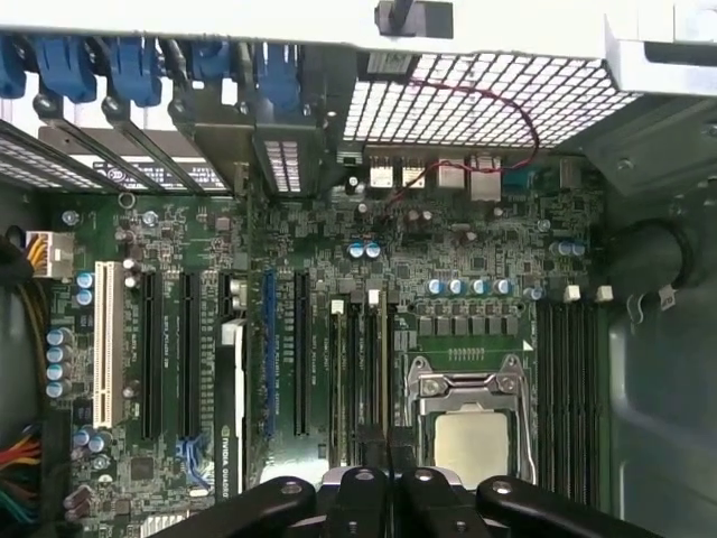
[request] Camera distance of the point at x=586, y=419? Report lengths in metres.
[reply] 0.265 metres
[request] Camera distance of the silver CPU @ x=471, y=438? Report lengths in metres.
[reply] 0.251 metres
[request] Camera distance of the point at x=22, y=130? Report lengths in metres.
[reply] 0.150 metres
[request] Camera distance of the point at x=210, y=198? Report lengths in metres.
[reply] 0.248 metres
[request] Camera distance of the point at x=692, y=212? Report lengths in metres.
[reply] 0.211 metres
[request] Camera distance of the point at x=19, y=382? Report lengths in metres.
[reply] 0.220 metres
